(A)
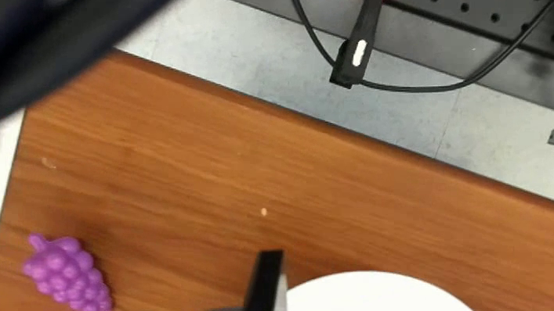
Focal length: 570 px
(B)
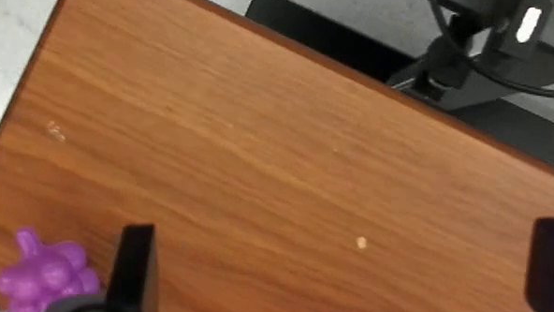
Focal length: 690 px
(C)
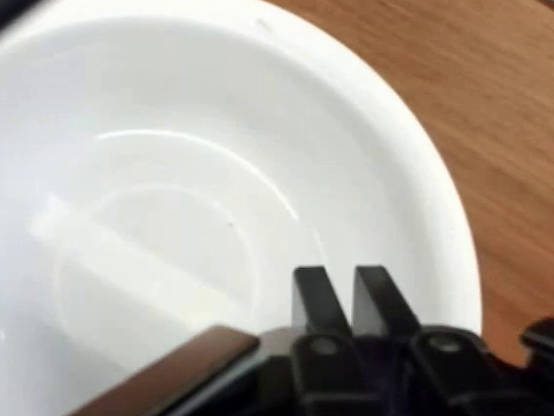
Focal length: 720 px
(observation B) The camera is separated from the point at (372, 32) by 1.077 metres.
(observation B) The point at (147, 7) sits 0.340 metres from the camera.
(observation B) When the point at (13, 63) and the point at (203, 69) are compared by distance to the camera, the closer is the point at (203, 69).
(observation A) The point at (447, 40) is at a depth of 0.445 metres.
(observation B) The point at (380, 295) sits 0.344 metres from the camera.
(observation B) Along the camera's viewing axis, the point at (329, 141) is 0.344 metres out.
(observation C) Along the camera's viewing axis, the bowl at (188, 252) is 0.279 metres out.
